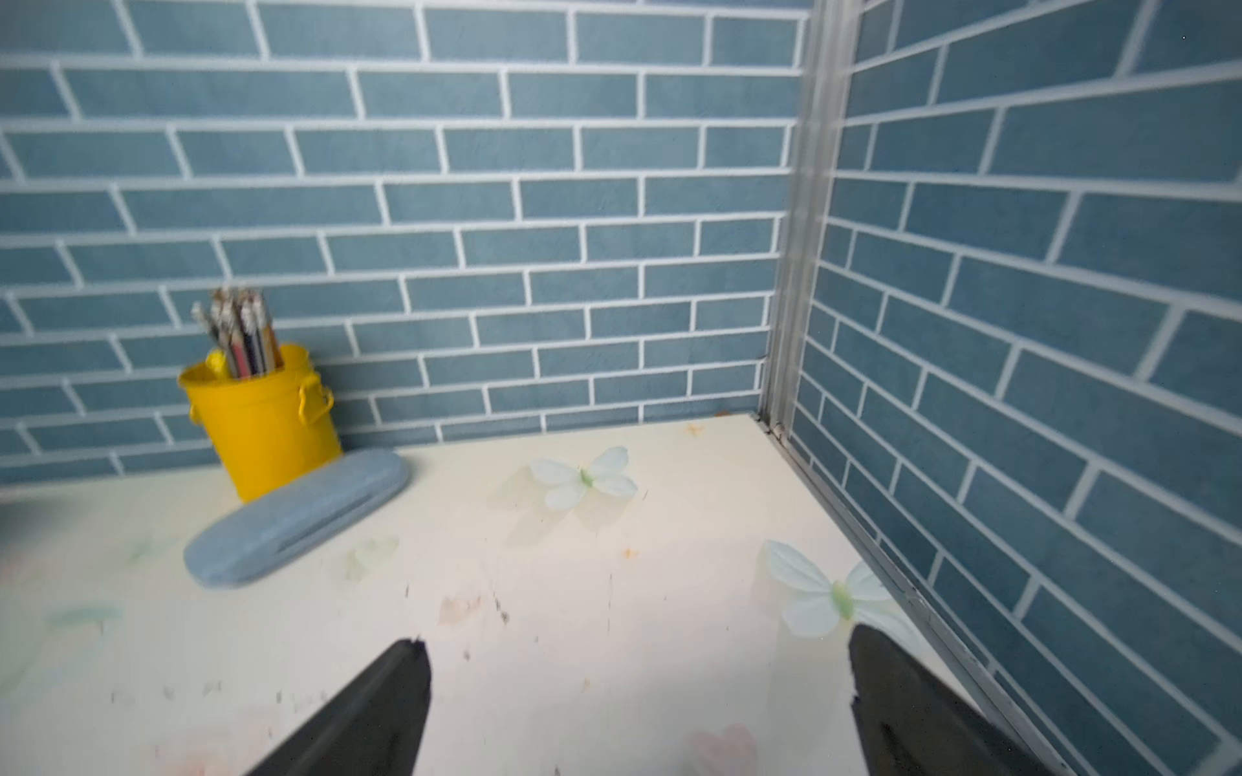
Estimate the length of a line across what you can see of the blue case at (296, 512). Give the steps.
Physical span ≈ 5.7 cm
Edge pixels: (282, 487), (316, 546)
Apparent span = sqrt((316 - 282)^2 + (546 - 487)^2) = 68 px
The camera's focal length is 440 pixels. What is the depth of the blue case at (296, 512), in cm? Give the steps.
Depth = focal length * physical span / apparent span = 440 * 5.7 / 68 = 36.9 cm
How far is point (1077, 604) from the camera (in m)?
0.261
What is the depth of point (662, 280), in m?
0.500
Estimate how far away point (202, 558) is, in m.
0.325
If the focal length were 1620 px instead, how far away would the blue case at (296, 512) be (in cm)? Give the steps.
Depth = focal length * physical span / apparent span = 1620 * 5.7 / 68 = 135.8 cm
